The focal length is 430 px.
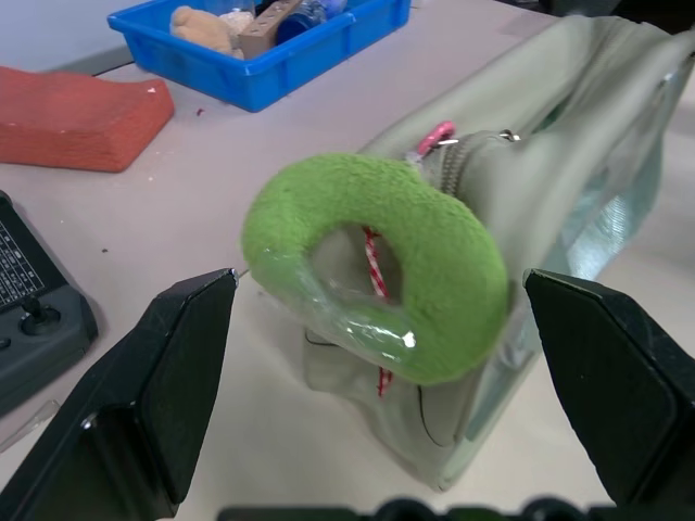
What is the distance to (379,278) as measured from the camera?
4.68 inches

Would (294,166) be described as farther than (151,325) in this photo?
Yes

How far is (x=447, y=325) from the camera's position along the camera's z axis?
11.1 centimetres

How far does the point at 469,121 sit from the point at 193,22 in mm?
447

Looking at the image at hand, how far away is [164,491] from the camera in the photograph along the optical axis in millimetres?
67

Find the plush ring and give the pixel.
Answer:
(374,278)

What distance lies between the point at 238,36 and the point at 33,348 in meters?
0.451

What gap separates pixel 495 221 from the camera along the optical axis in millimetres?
118

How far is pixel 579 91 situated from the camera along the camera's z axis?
200 mm

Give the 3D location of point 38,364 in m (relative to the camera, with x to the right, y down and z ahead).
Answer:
(-0.175, 0.058, 0.241)

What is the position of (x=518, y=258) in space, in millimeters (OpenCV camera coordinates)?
(47, -1, 115)

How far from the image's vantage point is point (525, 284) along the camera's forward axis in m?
0.110

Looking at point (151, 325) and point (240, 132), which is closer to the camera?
point (151, 325)

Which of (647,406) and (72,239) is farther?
(72,239)

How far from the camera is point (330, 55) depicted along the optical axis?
0.516 meters

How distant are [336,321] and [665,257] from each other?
309 mm

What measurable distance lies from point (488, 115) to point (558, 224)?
6.9 cm

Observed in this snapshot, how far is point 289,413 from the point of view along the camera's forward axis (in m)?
0.241
